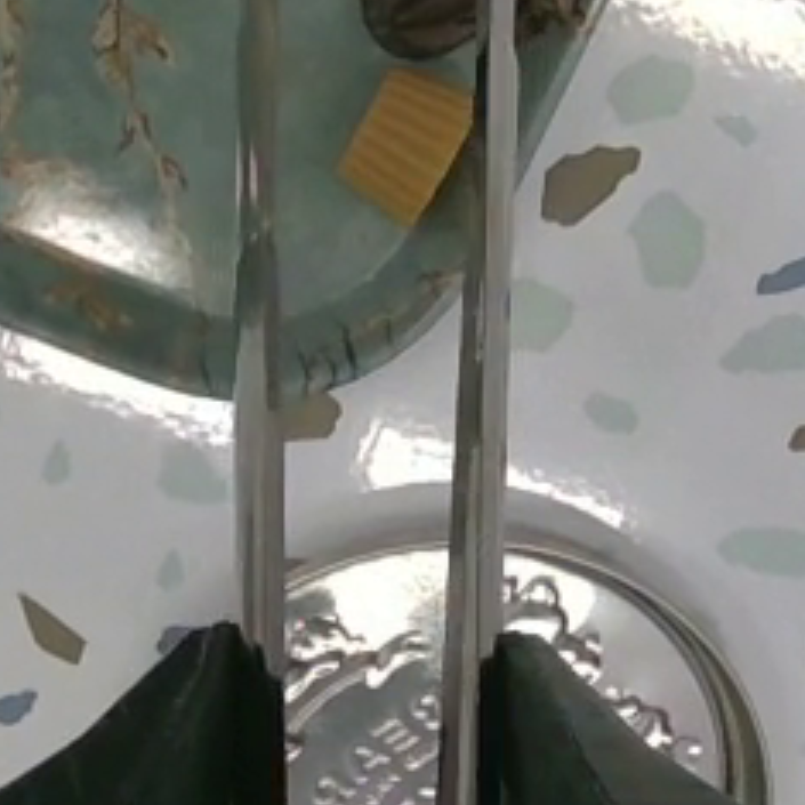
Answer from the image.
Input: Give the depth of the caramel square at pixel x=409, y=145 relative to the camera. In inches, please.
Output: Its depth is about 8.8 inches.
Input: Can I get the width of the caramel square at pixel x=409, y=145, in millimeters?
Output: Probably around 17 millimeters.
